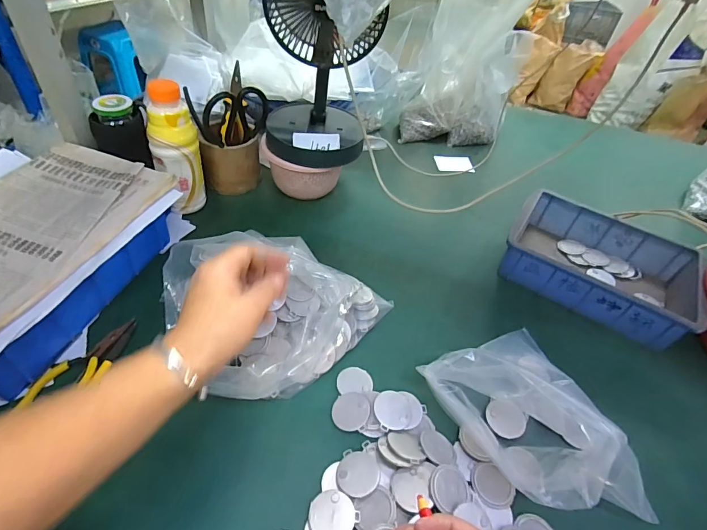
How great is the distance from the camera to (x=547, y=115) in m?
1.042

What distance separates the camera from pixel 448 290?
57.7cm

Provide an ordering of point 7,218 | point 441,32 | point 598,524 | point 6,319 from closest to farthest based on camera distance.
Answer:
point 6,319 → point 598,524 → point 7,218 → point 441,32

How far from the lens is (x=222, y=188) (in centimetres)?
65.2

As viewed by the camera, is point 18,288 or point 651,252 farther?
point 651,252

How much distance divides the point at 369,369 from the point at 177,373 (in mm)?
250

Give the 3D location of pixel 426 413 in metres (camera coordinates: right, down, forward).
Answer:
(0.079, 0.162, 0.442)

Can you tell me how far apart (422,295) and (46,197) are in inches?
19.80

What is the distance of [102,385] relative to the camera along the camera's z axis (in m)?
0.248

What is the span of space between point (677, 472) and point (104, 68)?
9.596 ft

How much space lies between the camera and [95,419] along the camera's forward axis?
241 mm

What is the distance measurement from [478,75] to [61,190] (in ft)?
2.529

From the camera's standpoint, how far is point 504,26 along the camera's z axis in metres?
0.799

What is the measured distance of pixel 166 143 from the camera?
529 mm

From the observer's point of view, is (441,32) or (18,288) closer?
(18,288)

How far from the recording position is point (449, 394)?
0.436m

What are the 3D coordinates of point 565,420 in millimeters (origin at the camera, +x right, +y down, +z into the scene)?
(192, 141, 377)

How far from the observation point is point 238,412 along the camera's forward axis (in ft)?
1.375

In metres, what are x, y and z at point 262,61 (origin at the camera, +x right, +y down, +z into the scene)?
(-0.175, -0.389, 0.725)

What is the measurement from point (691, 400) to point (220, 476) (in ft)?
1.792

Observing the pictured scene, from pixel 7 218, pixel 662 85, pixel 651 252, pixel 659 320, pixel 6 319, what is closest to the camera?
pixel 6 319

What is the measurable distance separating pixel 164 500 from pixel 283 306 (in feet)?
0.705
